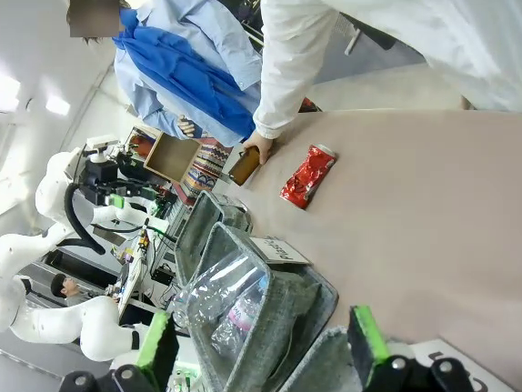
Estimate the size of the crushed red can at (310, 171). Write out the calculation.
Actual span ≈ 12.4 cm
Endpoints: (291, 202), (326, 147)
Span in pixels = √((326 - 291)² + (202 - 147)²) = 65 px
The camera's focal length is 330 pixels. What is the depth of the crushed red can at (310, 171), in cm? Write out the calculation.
Depth = focal length × actual span / span in pixels = 330 × 12.4 / 65 = 63.0 cm
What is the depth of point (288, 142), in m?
0.819
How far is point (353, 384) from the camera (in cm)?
33.3
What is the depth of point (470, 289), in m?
0.276
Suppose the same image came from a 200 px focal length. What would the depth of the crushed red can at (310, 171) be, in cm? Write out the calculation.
Depth = focal length × actual span / span in pixels = 200 × 12.4 / 65 = 38.2 cm
